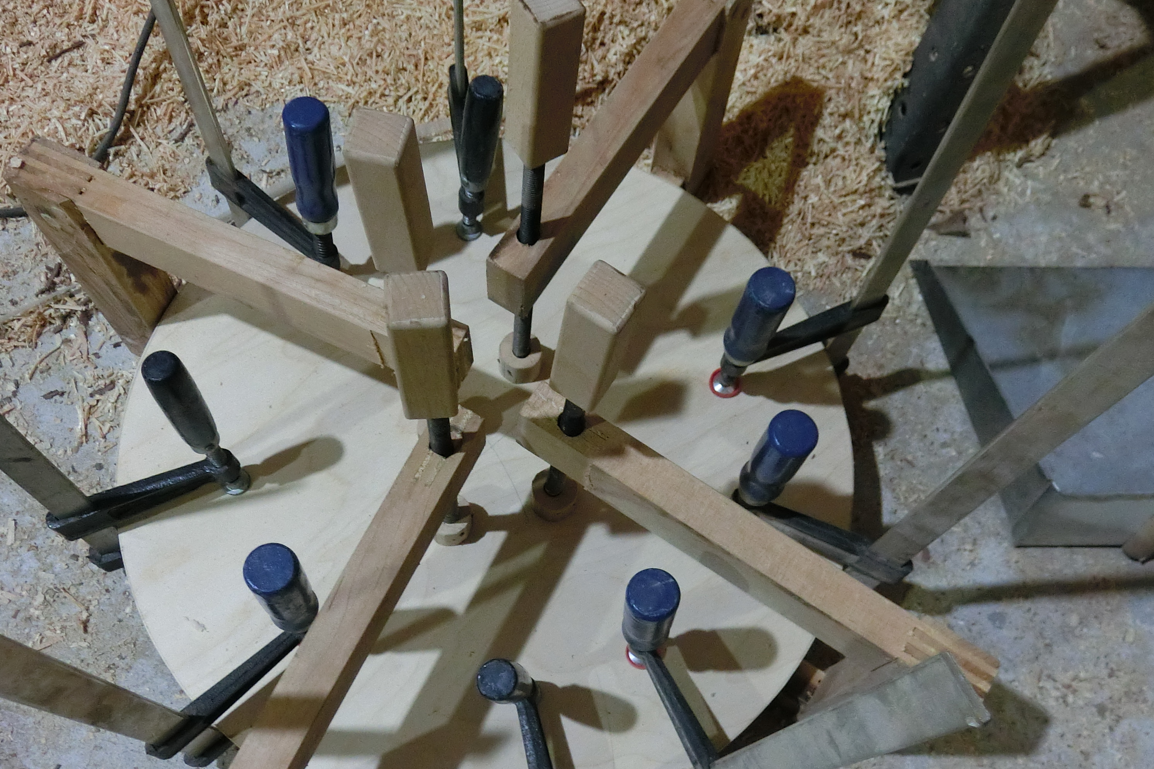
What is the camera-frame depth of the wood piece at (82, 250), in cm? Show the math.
Opposite edges: (24, 149), (157, 323)
Physical size parallel to the image plane ≈ 17.7 cm
Size in the image = √((157 - 24)² + (323 - 149)²) = 219 px
Focal length ≈ 1120 px
Depth = focal length · physical size / size in the image = 1120 · 17.7 / 219 = 90.5 cm
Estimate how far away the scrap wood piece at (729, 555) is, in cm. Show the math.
Opposite edges: (520, 410), (983, 694)
Physical size parallel to the image plane ≈ 36.7 cm
Size in the image = √((983 - 520)² + (694 - 410)²) = 543 px
Depth = focal length · physical size / size in the image = 1120 · 36.7 / 543 = 75.7 cm
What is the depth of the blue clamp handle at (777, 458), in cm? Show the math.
Opposite edges: (806, 414), (745, 505)
Physical size parallel to the image plane ≈ 7.9 cm
Size in the image = √((806 - 745)² + (505 - 414)²) = 110 px
Depth = focal length · physical size / size in the image = 1120 · 7.9 / 110 = 80.4 cm
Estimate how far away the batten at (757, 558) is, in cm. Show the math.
Opposite edges: (521, 413), (983, 694)
Physical size parallel to the image plane ≈ 36.5 cm
Size in the image = √((983 - 521)² + (694 - 413)²) = 541 px
Depth = focal length · physical size / size in the image = 1120 · 36.5 / 541 = 75.6 cm
